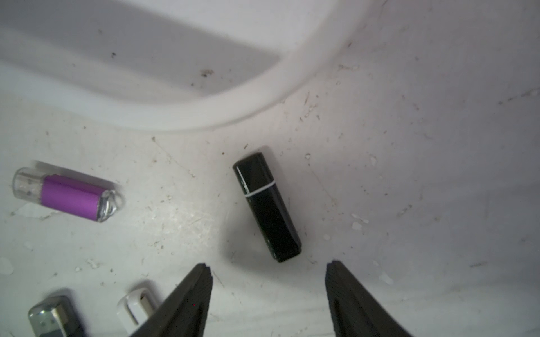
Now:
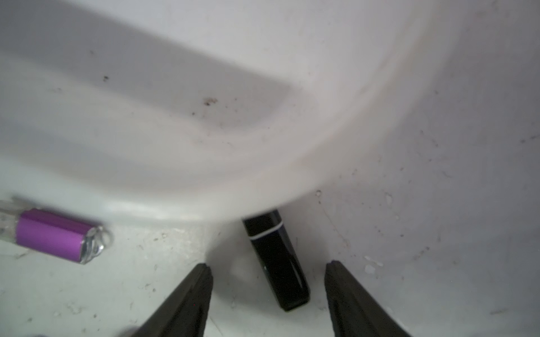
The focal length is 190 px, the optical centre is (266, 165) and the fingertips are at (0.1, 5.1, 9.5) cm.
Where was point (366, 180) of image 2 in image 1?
[351, 143]
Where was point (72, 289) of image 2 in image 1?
[91, 246]
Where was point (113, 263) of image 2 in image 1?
[125, 223]
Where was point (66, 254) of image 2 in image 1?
[84, 214]
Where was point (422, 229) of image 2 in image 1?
[405, 188]
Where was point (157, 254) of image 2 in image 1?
[163, 214]
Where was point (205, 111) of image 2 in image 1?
[202, 81]
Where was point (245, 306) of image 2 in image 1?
[244, 261]
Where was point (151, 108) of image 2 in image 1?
[154, 80]
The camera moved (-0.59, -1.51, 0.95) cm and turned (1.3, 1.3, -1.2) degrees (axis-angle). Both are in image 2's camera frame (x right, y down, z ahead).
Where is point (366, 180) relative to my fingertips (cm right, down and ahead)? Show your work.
In image 1: (351, 143)
Lens distortion: small, but non-square pixels can throw off triangulation
Depth by eye ≈ 9.6 cm
Right of the camera = (x - centre x) * depth / focal length = (366 - 266) * 9.6 / 190 = 5.1 cm
Down from the camera = (y - centre y) * depth / focal length = (180 - 165) * 9.6 / 190 = 0.8 cm
From the fingertips = (right, down, depth) - fingertips = (5.1, 0.8, 9.6) - (0.1, 5.1, 9.5) = (5.0, -4.3, 0.1) cm
Would closing now pinch that exact spot? no
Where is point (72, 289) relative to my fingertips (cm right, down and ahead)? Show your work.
In image 1: (91, 246)
Lens distortion: small
Corrected for the turn = (91, 246) rotated by (-1.3, -1.3, 1.2) degrees = (79, 249)
Shift in y = 249 - 289 = -40 px
Pixels from centre = 249 - 165 = 84 px
Depth = (focal length * move down - pixels from centre * move ahead) / shift = (190 * (-1.51) - 84 * 0.95) / (-40) = (-286.9 - 79.8) / (-40) = -366.7 / (-40) = 9.2 cm
Right of the camera ≈ -9.4 cm
Down from the camera ≈ 5.6 cm
From the fingertips = (right, down, depth) - fingertips = (-9.4, 5.6, 9.2) - (0.1, 5.1, 9.5) = (-9.5, 0.5, -0.3) cm
Would closing now pinch that exact spot? no
